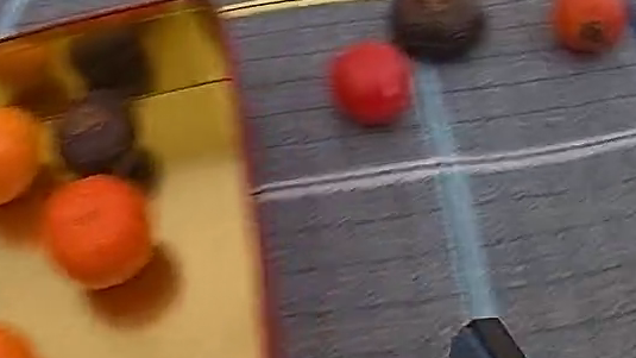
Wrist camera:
In the frame, the dark fruit at pixel 96,134 relative to the orange-red fruit at pixel 589,14 is on the left.
The side of the image the red fruit at pixel 370,82 must move toward to reach the dark fruit at pixel 96,134 is the left.
Sliding the orange-red fruit at pixel 589,14 over to the dark fruit at pixel 96,134 would move it in the image in this vertical direction: down.
In image terms, the vertical direction the orange-red fruit at pixel 589,14 must move to reach the red fruit at pixel 370,82 is down.
